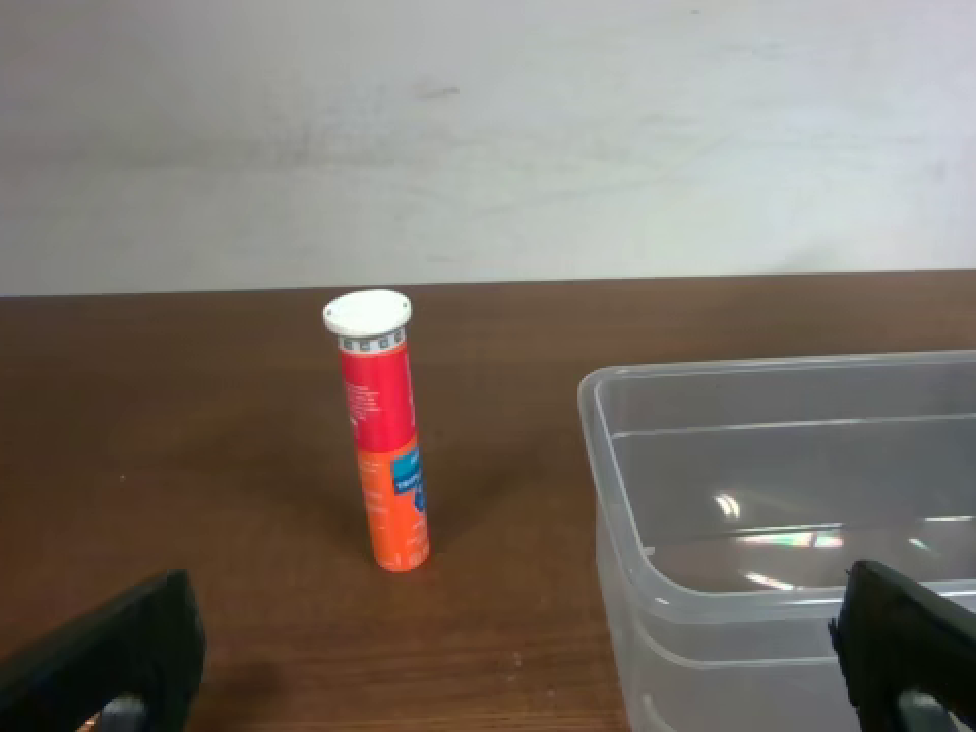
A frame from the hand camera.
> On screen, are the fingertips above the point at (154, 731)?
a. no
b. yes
b
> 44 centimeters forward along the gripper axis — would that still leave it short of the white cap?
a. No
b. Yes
a
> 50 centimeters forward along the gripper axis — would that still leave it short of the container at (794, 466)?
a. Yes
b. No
b
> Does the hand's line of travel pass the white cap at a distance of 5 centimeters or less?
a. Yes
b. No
b
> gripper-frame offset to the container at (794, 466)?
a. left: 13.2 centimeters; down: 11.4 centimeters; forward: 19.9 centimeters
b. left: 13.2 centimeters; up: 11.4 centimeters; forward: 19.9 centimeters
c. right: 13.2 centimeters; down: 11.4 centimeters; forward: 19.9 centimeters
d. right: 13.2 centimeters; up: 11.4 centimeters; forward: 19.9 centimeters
c
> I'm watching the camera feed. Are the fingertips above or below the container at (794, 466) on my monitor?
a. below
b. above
a
